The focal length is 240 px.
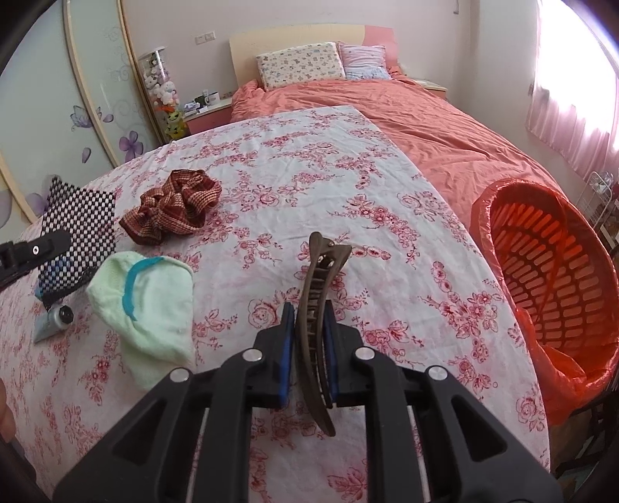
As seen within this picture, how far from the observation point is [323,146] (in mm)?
254

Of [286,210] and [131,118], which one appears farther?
[131,118]

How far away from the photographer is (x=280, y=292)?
14.1 cm

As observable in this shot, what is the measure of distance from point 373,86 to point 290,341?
74.00 inches

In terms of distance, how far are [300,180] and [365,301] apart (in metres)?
0.130

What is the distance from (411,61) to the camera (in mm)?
1698

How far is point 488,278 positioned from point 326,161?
0.185 meters

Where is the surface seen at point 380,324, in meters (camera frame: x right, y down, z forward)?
(0.040, 0.039, 0.122)

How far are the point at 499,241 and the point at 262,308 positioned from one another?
349 mm

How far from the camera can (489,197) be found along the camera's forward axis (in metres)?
0.191

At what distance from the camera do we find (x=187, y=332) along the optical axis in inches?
4.64

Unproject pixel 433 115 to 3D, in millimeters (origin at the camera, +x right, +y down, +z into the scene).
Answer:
(686, -752, 1009)

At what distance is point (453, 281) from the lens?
13.2cm

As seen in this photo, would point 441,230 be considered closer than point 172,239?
Yes

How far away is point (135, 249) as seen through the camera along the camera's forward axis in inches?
7.11

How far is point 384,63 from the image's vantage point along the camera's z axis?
5.107 feet

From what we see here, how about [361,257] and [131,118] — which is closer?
[361,257]

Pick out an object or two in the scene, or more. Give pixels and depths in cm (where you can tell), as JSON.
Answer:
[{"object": "orange basket", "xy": [549, 294]}, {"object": "brown hair clip", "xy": [317, 310], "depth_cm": 10.6}, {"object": "brown checked scrunchie", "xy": [174, 204], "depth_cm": 16.1}, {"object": "mint-green sock", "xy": [151, 306], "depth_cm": 11.1}]
